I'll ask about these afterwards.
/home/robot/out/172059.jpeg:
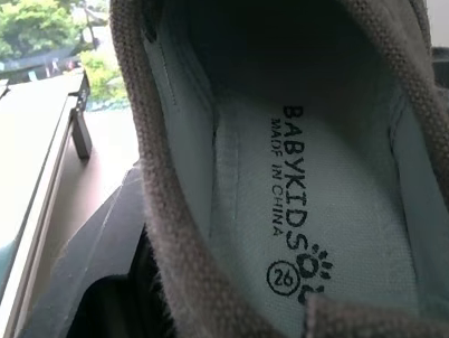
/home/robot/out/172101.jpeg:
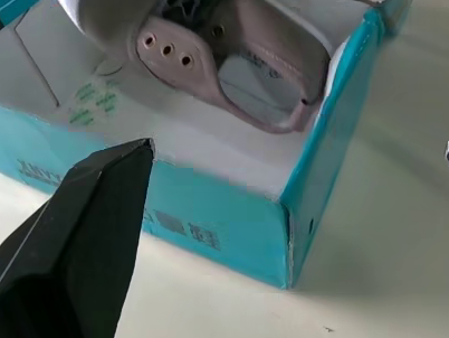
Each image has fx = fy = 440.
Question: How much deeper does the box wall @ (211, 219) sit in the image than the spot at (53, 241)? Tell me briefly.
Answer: Depth difference is 0.125 m.

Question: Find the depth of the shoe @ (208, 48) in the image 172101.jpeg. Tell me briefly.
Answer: It's roughly 0.217 m from the lens.

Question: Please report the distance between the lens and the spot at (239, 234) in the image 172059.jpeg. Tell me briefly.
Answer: Around 0.093 m.

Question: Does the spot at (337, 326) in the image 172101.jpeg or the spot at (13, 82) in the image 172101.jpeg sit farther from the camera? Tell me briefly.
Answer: The farther one is the spot at (13, 82) in the image 172101.jpeg.

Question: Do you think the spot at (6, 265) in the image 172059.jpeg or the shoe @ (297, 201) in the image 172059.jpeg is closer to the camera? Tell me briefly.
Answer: Should be the shoe @ (297, 201) in the image 172059.jpeg.

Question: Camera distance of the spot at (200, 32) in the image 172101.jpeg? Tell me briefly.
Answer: About 0.222 m from the camera.

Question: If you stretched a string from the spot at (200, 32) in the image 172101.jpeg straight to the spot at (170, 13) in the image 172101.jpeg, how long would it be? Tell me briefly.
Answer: ~0.017 m

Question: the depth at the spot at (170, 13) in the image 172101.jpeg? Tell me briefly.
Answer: The depth is 0.221 m.

